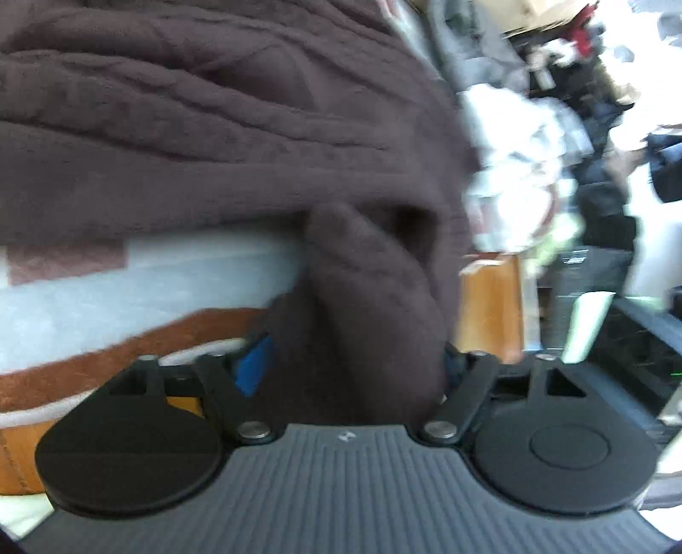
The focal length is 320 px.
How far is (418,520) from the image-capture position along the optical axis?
0.126ft

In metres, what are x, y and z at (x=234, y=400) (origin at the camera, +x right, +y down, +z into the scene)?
(-0.028, 0.033, 0.073)

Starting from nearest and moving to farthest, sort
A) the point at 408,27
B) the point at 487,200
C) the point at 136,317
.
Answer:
the point at 136,317
the point at 408,27
the point at 487,200

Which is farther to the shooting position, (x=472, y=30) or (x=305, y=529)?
(x=472, y=30)

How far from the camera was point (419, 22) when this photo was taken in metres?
0.47

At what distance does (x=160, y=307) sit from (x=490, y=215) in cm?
59.5

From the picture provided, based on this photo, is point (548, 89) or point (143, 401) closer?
point (143, 401)

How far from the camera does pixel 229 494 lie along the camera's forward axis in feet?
0.14

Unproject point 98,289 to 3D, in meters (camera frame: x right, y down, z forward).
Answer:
(-0.115, 0.008, 0.114)

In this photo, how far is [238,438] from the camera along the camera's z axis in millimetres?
58

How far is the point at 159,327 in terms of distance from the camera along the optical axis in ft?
0.45

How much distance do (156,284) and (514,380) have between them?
15.7 centimetres

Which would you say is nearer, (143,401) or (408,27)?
(143,401)

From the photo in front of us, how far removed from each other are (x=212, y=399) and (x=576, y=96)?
41.44 inches

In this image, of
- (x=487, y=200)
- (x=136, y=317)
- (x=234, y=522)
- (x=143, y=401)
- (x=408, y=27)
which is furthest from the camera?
(x=487, y=200)

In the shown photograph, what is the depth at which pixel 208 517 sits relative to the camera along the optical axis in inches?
1.44

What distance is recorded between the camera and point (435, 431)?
0.200 feet

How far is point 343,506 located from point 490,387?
5.6 cm

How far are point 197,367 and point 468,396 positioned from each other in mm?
80

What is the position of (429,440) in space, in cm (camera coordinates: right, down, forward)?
(1.8, 3.6, 5.9)

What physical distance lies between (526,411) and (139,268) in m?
0.16

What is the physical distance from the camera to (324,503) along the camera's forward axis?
0.139 feet

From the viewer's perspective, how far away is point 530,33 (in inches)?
21.17
